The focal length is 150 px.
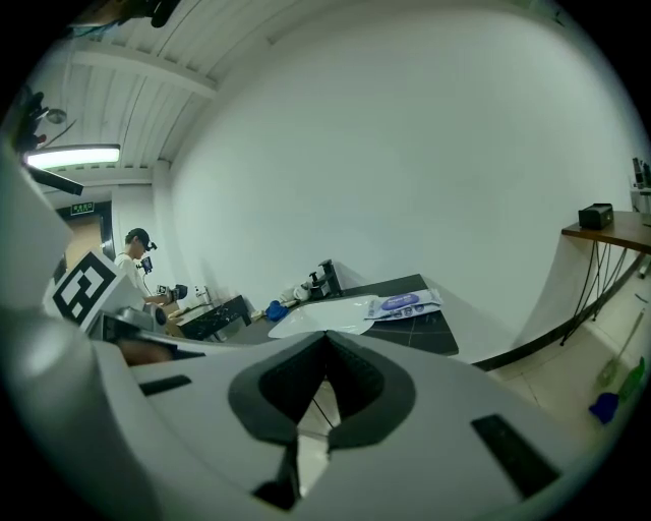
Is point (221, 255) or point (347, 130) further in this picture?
point (221, 255)

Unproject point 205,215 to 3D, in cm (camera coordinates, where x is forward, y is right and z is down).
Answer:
(109.2, -103.0, -37.3)

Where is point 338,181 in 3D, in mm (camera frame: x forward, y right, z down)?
(643, 52, -345)

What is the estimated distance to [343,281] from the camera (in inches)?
29.20

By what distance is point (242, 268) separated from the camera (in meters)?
1.007

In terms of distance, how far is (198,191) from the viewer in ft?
3.575

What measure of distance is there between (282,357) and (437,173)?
72.9 centimetres

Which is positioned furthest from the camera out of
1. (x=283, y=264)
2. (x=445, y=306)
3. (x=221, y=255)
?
(x=221, y=255)

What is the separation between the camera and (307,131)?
24.96 inches

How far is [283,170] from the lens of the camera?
0.732m

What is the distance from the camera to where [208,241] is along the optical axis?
1.145 m

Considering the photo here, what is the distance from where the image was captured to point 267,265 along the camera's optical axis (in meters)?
0.904

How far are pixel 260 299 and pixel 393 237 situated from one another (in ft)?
2.984

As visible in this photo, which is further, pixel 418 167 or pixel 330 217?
pixel 330 217

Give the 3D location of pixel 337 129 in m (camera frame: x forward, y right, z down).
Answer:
(0.584, 0.049, -0.594)

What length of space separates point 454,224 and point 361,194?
0.401m

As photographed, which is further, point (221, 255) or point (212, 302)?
point (212, 302)

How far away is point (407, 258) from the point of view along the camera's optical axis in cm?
60.4

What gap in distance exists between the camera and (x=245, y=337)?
0.571 m

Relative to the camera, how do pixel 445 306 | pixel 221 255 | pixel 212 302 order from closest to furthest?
1. pixel 445 306
2. pixel 221 255
3. pixel 212 302

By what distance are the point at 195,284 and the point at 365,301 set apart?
1855 mm

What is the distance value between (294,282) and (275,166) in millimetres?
655

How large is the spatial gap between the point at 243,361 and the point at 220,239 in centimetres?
128.3
